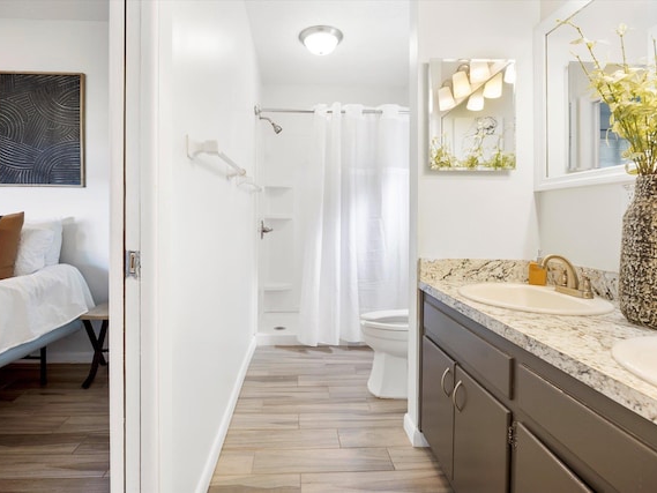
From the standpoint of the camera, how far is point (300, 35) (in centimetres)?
259

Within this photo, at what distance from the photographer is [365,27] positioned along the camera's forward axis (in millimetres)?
2491

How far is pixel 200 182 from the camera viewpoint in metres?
1.35

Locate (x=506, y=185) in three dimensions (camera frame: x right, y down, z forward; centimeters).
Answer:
(82, -28, 175)

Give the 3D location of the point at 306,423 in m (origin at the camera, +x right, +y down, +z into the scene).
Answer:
(-0.11, 0.91, 1.93)

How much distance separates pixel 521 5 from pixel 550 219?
98cm

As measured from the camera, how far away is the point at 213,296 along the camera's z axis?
61.0 inches

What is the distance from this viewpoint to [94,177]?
2.58 meters

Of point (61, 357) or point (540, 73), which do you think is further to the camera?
point (61, 357)

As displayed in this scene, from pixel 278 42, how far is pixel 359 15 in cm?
66

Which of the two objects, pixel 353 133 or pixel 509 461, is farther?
pixel 353 133

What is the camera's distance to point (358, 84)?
3.47 m

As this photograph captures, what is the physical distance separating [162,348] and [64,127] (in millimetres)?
2348

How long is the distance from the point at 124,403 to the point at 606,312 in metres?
1.34

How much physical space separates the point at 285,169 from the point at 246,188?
105 centimetres

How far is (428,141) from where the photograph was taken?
5.68 feet

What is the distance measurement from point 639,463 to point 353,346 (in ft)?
8.48

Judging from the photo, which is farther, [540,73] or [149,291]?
[540,73]

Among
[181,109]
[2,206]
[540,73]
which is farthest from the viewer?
[2,206]

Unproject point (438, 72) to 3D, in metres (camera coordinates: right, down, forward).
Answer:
(0.49, -0.79, 1.71)

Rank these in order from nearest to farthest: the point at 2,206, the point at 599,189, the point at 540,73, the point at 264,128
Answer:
the point at 599,189
the point at 540,73
the point at 2,206
the point at 264,128

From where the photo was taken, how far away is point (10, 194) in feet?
8.27

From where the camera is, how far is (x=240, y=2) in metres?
2.14
